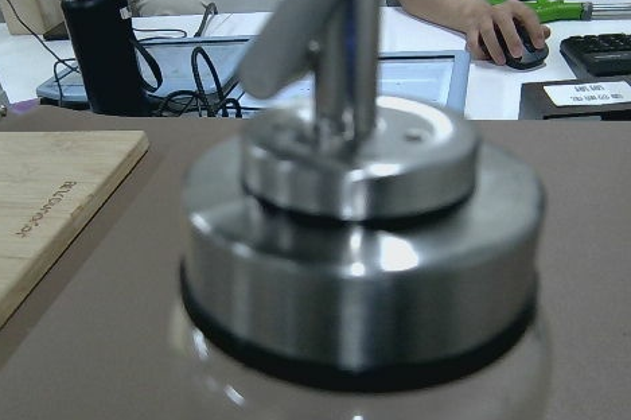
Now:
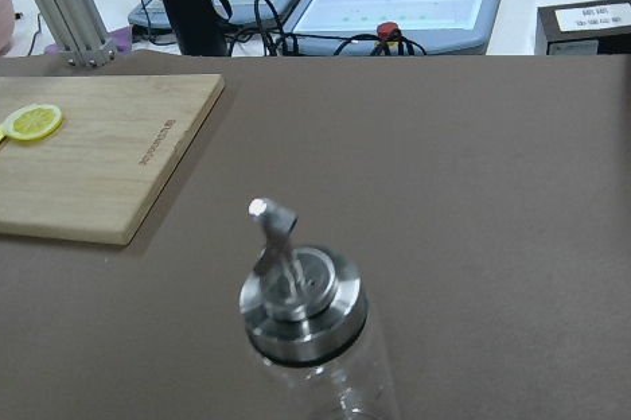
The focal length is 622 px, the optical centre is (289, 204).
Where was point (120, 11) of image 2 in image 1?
[28, 86]
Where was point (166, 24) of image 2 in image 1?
[81, 96]
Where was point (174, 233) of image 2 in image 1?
[56, 336]
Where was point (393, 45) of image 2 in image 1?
hidden
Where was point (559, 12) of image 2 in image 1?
[548, 88]
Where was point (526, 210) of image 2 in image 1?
[591, 304]
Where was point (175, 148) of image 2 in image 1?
[72, 216]
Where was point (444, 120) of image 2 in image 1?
hidden
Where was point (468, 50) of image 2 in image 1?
hidden
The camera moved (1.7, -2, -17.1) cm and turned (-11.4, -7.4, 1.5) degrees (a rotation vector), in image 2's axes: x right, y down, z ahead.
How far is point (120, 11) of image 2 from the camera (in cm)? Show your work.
Match in image 1: (28, 86)
Lens distortion: small
Corrected for the turn = (28, 86) rotated by (11.4, 7.4, -1.5) degrees = (102, -34)
Disparity in y = -34 - 11 = -45 px
Pixels from centre = -34 - 204 = -238 px
Depth = (focal length · move down - pixels from centre · move ahead) / disparity = (622 · (-2) - (-238) · (-17.1)) / (-45) = (-1244 - 4069.8) / (-45) = -5313.8 / (-45) = 118.1 cm
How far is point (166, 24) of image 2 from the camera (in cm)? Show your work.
Match in image 1: (81, 96)
Lens distortion: small
Corrected for the turn = (81, 96) rotated by (11.4, 7.4, -1.5) degrees = (154, -27)
Disparity in y = -27 - 24 = -51 px
Pixels from centre = -27 - 204 = -231 px
Depth = (focal length · move down - pixels from centre · move ahead) / disparity = (622 · (-2) - (-231) · (-17.1)) / (-51) = (-1244 - 3950.1) / (-51) = -5194.1 / (-51) = 101.8 cm
